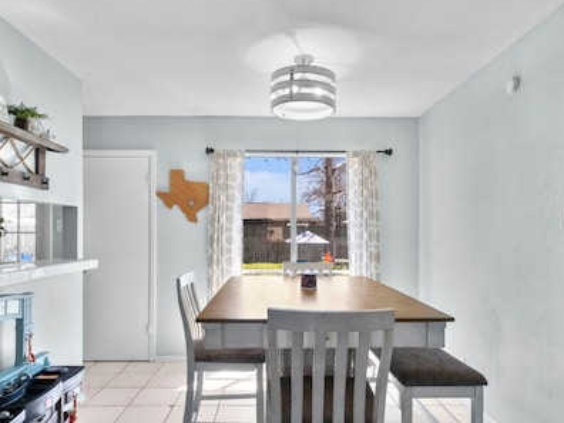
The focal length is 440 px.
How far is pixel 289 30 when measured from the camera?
2.52 m

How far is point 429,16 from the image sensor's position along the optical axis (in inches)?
94.9

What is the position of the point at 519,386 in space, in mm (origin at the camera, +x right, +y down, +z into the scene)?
(1401, 1038, 2627)

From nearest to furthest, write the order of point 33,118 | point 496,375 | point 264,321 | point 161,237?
point 264,321, point 33,118, point 496,375, point 161,237

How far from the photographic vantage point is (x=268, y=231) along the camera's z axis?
4564 mm

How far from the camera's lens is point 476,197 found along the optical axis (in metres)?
3.24

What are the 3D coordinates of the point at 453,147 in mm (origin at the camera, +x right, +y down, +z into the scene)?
(1395, -518, 3669)

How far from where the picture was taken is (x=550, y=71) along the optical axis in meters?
2.38

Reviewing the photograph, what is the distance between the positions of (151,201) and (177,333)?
131 cm

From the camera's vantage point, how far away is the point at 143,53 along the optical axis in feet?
9.43

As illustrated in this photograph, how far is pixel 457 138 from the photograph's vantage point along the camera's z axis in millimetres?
3584

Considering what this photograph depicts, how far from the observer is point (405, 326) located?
1918 millimetres

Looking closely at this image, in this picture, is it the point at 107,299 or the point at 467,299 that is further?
the point at 107,299

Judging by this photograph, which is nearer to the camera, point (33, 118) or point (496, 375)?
point (33, 118)

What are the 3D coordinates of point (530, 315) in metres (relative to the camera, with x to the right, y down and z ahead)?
(1.41, 0.59, 2.53)

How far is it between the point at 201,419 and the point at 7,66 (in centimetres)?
246

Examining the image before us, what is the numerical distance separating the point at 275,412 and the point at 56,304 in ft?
6.24

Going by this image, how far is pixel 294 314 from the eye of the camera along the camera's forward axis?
1.57 m

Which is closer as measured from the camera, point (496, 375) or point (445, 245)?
point (496, 375)

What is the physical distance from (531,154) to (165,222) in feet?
10.3

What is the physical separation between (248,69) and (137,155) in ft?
5.67

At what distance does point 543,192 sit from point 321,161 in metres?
2.40

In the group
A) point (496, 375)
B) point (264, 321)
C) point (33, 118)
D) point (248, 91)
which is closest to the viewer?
point (264, 321)
